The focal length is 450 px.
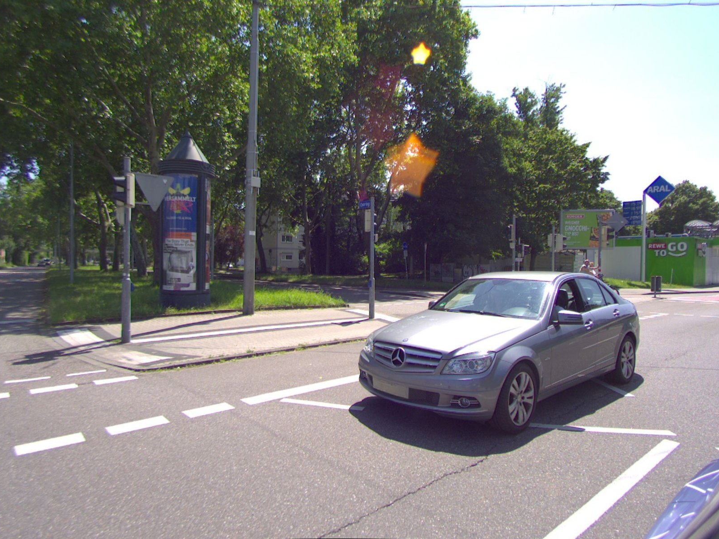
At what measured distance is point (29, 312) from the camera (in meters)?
12.7

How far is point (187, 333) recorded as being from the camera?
383 inches

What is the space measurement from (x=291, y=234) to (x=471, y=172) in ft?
112

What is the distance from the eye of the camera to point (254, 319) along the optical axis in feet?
39.2

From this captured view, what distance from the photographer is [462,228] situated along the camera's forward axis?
31.7 meters

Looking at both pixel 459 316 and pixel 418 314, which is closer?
pixel 459 316

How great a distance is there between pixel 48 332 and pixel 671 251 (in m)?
42.0

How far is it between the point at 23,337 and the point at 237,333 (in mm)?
4309

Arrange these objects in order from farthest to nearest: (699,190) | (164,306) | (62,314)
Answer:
(699,190), (164,306), (62,314)

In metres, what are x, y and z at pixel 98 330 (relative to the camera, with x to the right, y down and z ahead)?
(-5.89, 1.32, 9.86)

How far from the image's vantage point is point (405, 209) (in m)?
35.0

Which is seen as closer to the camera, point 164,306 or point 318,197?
point 164,306

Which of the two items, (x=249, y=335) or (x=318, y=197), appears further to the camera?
(x=318, y=197)

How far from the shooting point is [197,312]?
1270 cm

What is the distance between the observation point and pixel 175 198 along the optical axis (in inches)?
516

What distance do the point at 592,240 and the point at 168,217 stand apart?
30.7m

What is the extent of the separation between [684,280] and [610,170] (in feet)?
36.2

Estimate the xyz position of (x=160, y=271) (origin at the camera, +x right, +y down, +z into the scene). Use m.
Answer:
(-6.09, 0.07, 13.42)

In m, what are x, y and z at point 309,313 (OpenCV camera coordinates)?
(-1.53, 1.29, 13.62)

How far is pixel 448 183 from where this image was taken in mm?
32829

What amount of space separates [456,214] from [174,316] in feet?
80.4

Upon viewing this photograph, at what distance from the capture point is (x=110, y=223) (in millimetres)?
41036

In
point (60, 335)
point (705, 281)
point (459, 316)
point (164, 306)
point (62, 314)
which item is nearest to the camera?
point (459, 316)
